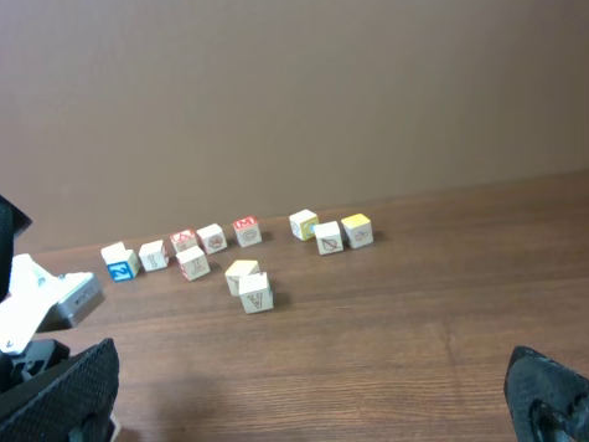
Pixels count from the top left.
The gripper tips — how far from the bird cube @ (194, 262)? Answer in a sentence.
Answer:
The Euclidean distance from the gripper fingertips to the bird cube @ (194, 262) is 443 mm.
Give the lateral move that would center the gripper on the pale cube @ (254, 284). Answer in a sentence.
Answer:
The lateral move that lines the hand up with the pale cube @ (254, 284) is 63 mm left.
How far forward must the end effector still travel before its fingertips draw even with the pale cube @ (254, 284)? Answer in a sentence.
Answer:
In the pointing direction, the distance still to close between the jaws and the pale cube @ (254, 284) is 286 mm.
